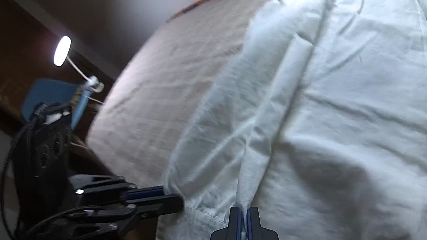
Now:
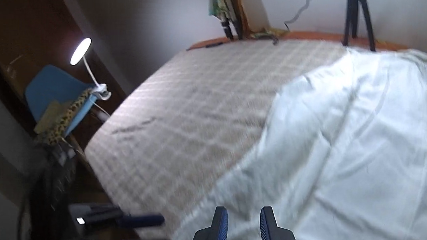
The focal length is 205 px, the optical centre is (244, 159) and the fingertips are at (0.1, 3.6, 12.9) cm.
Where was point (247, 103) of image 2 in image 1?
[225, 39]
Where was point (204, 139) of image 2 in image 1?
[187, 81]
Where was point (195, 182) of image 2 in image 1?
[182, 120]
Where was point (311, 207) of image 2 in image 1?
[303, 106]
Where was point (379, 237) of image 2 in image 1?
[395, 125]
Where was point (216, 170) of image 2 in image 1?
[200, 101]
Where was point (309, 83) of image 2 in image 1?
[281, 3]
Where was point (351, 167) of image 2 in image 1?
[341, 60]
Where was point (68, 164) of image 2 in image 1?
[59, 126]
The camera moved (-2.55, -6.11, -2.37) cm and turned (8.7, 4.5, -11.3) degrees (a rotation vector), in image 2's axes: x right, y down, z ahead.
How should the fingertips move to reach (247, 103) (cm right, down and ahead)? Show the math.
Match in image 1: (225, 39)
Lens distortion: too large to triangulate
Depth ≈ 35.2 cm
Right of the camera ≈ 0.5 cm
Down from the camera ≈ -9.9 cm
From the fingertips = (right, down, depth) − fingertips = (0.5, -9.9, 35.2) − (0.1, 3.6, 12.9) = (0.4, -13.5, 22.3) cm
Between the fingers? no
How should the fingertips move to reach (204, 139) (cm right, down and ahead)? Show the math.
Match in image 1: (187, 81)
Lens distortion: too large to triangulate
Depth ≈ 32.9 cm
Right of the camera = (x − centre x) × depth / focal length = (204 − 244) × 32.9 / 205 = -6.4 cm
Down from the camera = (y − centre y) × depth / focal length = (139 − 159) × 32.9 / 205 = -3.2 cm
From the fingertips = (right, down, depth) − fingertips = (-6.4, -3.2, 32.9) − (0.1, 3.6, 12.9) = (-6.5, -6.8, 20.0) cm
Between the fingers? no
